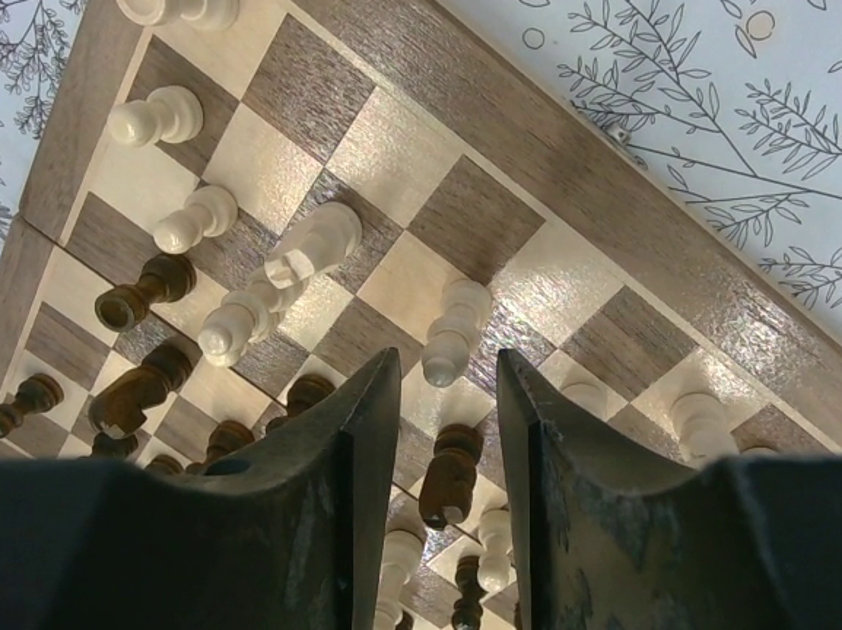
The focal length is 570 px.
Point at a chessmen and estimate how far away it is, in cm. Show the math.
Location: (168, 276)
Opposite edges: (99, 319), (190, 263)
Span in pixels = √((190 − 99)² + (319 − 263)²) = 107 px
Physical span ≈ 3.3 cm
Depth = focal length × physical span / span in pixels = 570 × 3.3 / 107 = 17.6 cm
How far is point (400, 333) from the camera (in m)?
0.19
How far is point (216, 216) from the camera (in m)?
0.17
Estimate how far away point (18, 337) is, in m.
0.23
